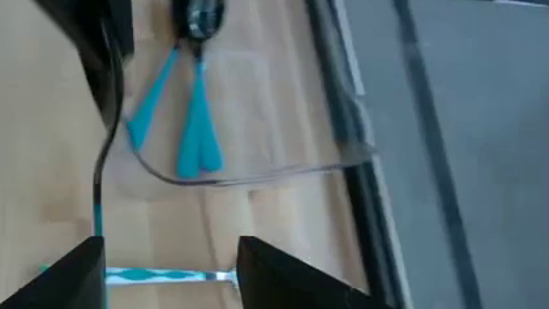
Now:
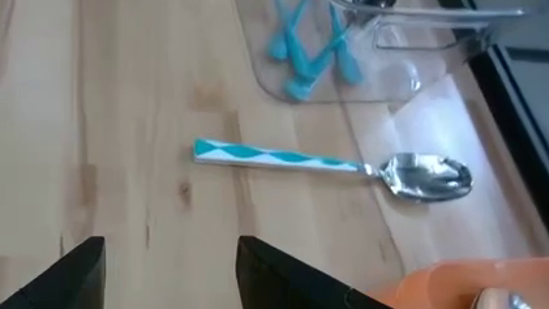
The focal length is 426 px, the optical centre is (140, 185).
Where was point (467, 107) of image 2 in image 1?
[324, 183]
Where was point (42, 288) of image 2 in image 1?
on the gripper
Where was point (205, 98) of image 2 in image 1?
[56, 206]
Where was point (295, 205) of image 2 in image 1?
out of view
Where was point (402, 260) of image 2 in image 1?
out of view
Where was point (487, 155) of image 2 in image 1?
[334, 239]
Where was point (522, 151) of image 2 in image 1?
[364, 235]
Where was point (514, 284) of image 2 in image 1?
out of view
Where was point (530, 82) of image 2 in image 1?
[382, 161]
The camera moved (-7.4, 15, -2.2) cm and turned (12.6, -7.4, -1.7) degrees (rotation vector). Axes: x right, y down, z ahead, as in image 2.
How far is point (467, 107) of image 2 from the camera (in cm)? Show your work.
In image 1: (324, 183)
Lens distortion: small
With the camera's turn undone = (324, 183) rotated by (-12.6, 7.4, 1.7) degrees = (398, 288)
Disparity in y = 288 - 107 = 181 px
Pixels from centre = 288 - 185 = 103 px
Depth = (focal length * move down - pixels from centre * move ahead) / disparity = (426 * 15 - 103 * (-2.2)) / 181 = (6390 - (-226.6)) / 181 = 6616.6 / 181 = 36.6 cm
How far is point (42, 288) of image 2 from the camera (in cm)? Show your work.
In image 1: it moves with the camera, so can't triangulate
Estimated depth ≈ 7.4 cm
